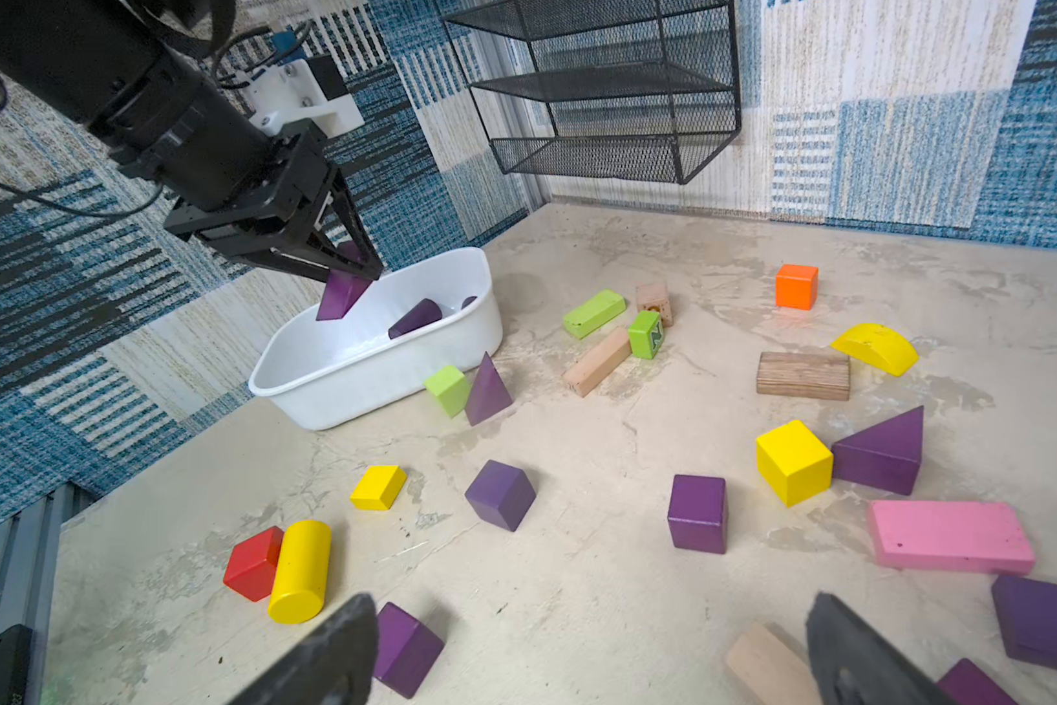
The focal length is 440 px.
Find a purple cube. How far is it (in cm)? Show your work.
Pixel: (698, 495)
Endpoints: (668, 511), (727, 516)
Span in the image = sqrt((727 - 668)^2 + (516 - 511)^2) = 59 px
Physical span: about 3.1 cm
Distance from the camera = focal length * physical span / span in the image = 440 * 3.1 / 59 = 23.1 cm
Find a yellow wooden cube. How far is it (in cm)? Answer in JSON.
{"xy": [792, 457], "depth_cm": 24.8}
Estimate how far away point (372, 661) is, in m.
0.10
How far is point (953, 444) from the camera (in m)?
0.26
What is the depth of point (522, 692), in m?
0.23
